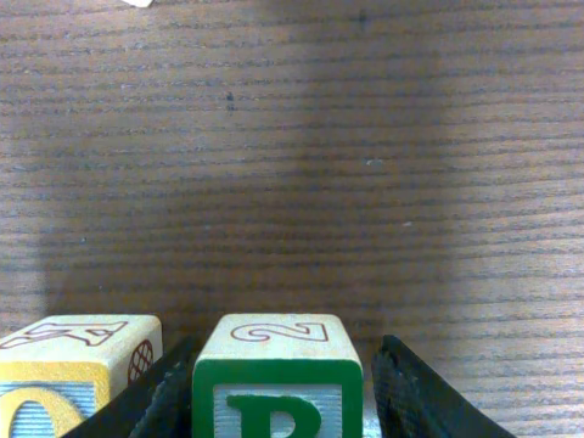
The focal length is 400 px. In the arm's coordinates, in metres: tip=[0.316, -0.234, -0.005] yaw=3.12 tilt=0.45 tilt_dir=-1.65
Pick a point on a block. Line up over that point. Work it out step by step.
Block: at (276, 382)
Going straight down, the gripper lands at: (282, 359)
Gap right in the picture ≈ -0.001 m
Gap up in the picture ≈ 0.005 m, after correcting for the viewing angle (in raw pixels, the point is below the landing spot)
Picture right, in the arm's axes = (cos(yaw), sin(yaw)) = (cos(3.12), sin(3.12)) = (-1.000, 0.022)
Picture up, in the arm's axes = (-sin(yaw), cos(yaw)) = (-0.022, -1.000)
Move = gap right * picture right + gap up * picture up = -0.001 * (-1.000, 0.022) + 0.005 * (-0.022, -1.000) = (0.001, -0.005) m
Goal = tip + move = (0.316, -0.234) + (0.001, -0.005) = (0.317, -0.239) m
Distance to move = sqrt(0.001^2 + (-0.005)^2) = 0.005 m
Lined up before the move (within 0.02 m)? 0.005 < 0.02, so yes
